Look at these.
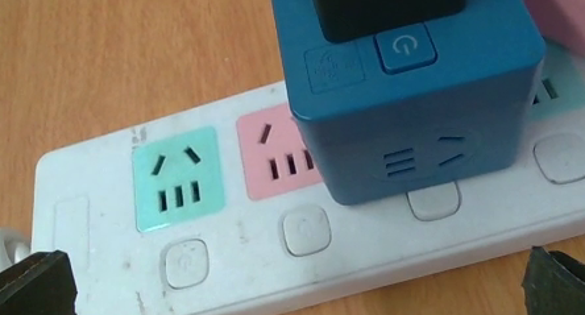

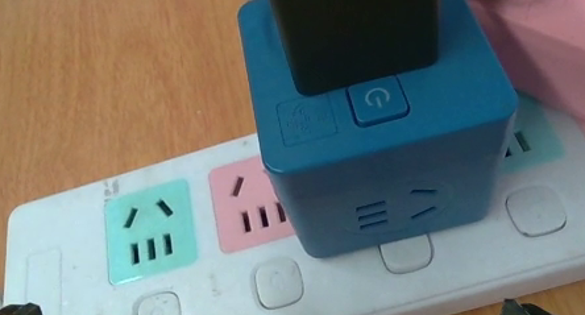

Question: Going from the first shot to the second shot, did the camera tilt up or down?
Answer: Up.

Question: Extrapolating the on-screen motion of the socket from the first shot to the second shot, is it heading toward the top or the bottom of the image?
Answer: The bottom.

